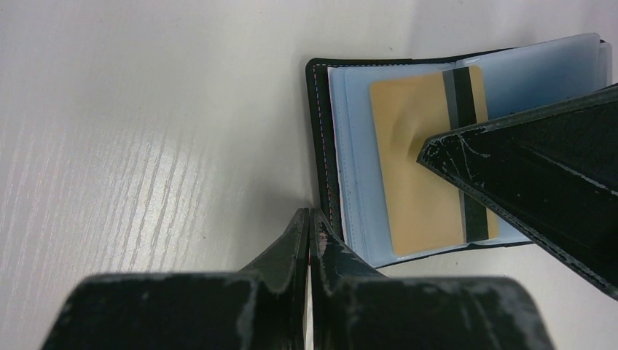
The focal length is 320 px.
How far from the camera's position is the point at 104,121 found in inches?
5.11

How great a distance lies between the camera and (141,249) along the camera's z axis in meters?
0.135

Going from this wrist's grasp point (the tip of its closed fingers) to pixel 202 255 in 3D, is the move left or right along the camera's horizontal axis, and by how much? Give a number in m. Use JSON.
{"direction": "left", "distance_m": 0.049}

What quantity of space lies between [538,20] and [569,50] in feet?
0.185

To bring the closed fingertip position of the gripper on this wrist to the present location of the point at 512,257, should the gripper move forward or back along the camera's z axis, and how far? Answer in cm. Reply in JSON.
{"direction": "forward", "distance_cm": 3.6}

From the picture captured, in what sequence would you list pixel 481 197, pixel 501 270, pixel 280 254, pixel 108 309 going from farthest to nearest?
pixel 501 270 > pixel 481 197 > pixel 280 254 > pixel 108 309

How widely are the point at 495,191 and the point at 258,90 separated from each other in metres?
0.107

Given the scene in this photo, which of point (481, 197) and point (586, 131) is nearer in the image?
point (586, 131)

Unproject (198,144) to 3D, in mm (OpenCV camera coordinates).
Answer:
(-51, -14, 139)

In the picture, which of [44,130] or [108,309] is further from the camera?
[44,130]

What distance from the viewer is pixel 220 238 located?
5.64 inches

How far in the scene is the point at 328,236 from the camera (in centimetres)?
10.5

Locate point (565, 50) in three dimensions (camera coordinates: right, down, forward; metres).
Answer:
(0.114, -0.057, 0.142)

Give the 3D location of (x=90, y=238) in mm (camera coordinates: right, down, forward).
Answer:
(-93, 26, 130)

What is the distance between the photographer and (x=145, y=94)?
13.3 centimetres

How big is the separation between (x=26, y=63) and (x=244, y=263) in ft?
0.392

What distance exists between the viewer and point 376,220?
148 mm

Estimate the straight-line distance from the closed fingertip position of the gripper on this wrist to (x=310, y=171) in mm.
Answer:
21

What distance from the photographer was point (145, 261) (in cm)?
13.6

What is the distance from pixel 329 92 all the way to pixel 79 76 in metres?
0.104

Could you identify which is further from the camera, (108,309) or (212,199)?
(212,199)

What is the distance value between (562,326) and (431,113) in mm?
169

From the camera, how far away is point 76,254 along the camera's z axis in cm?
12.9

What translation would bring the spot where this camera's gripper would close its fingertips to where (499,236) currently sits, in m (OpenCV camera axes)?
(0.096, 0.012, 0.009)

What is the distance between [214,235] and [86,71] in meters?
0.086

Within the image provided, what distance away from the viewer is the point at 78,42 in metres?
0.126

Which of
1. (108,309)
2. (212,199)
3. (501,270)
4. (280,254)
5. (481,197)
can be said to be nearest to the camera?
(108,309)
